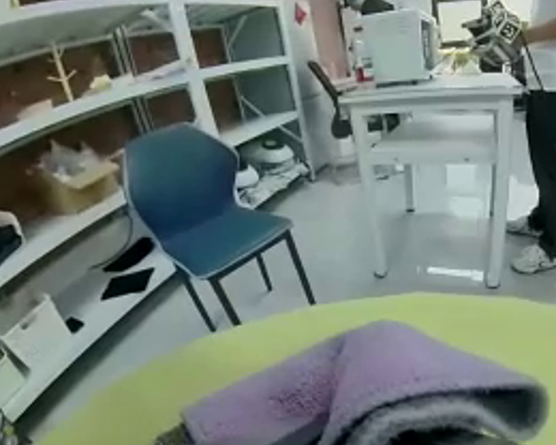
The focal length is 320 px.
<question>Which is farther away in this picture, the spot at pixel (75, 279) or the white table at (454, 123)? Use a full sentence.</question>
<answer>Of the spot at pixel (75, 279) and the white table at (454, 123), the camera is farther from the spot at pixel (75, 279).</answer>
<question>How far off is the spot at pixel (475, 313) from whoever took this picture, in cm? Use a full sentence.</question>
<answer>The spot at pixel (475, 313) sits 20.3 centimeters from the camera.</answer>
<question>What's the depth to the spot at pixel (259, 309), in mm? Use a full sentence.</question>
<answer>In camera coordinates, the spot at pixel (259, 309) has a depth of 1488 millimeters.</answer>
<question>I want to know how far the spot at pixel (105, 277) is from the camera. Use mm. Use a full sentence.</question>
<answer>The distance between the lens and the spot at pixel (105, 277) is 1793 millimeters.</answer>
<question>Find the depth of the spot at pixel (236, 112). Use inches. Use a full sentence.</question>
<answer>From where the picture was taken, the spot at pixel (236, 112) is about 116.2 inches away.</answer>
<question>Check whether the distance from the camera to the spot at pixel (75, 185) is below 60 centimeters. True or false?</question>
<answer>false</answer>
